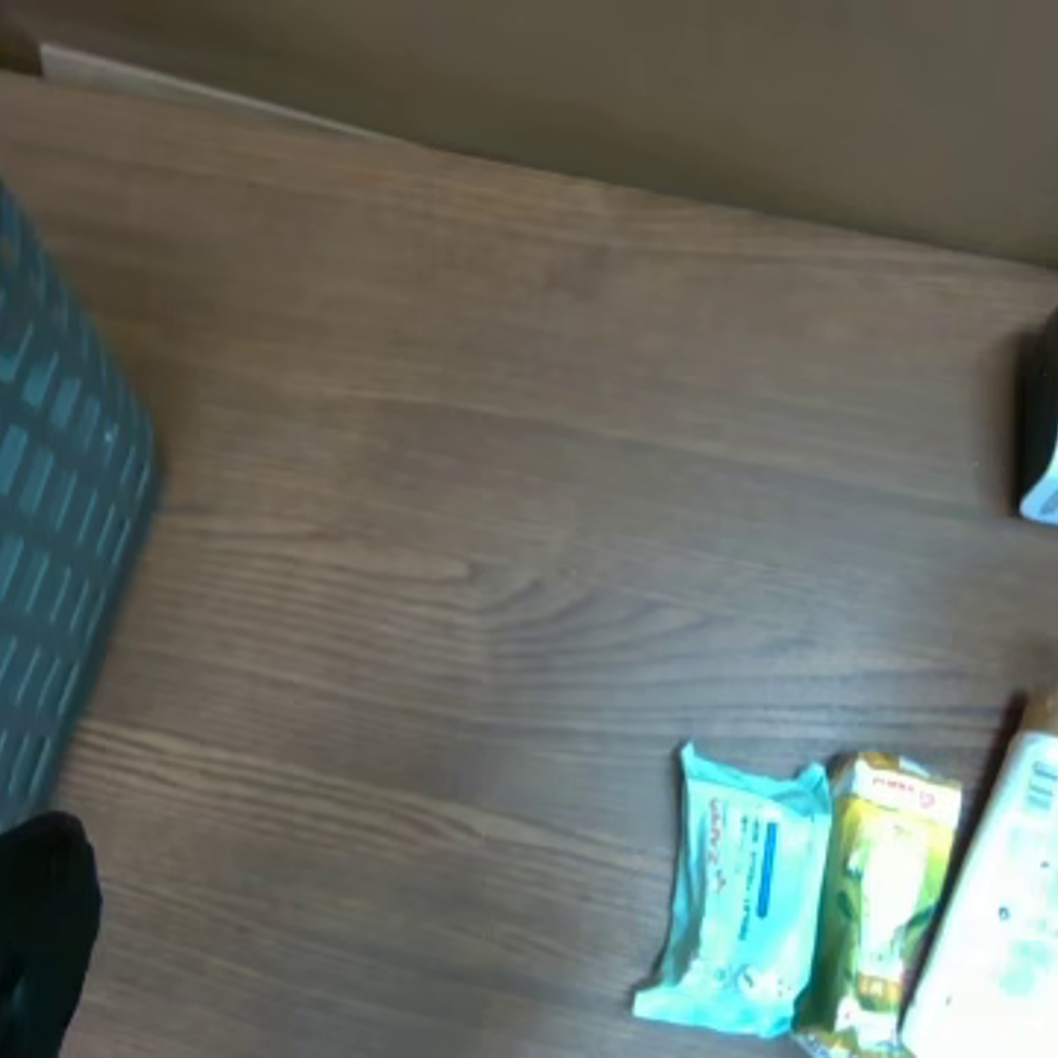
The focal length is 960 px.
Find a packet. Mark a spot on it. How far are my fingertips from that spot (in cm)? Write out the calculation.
Where the fingertips would meet: at (569, 870), depth ≈ 9.5 cm
Packet: at (756, 821), depth ≈ 44.6 cm
Forward = object depth - fingertip depth = 44.6 - 9.5 = 35.1 cm
Right of the fingertips ≈ 8.4 cm
Down from the fingertips ≈ 10.1 cm
Distance = √(forward² + right² + down²) = √(35.1² + 8.4² + 10.1²) = 37.5 cm
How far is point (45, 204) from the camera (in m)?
0.582
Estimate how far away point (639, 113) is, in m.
0.548
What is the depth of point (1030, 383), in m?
0.542
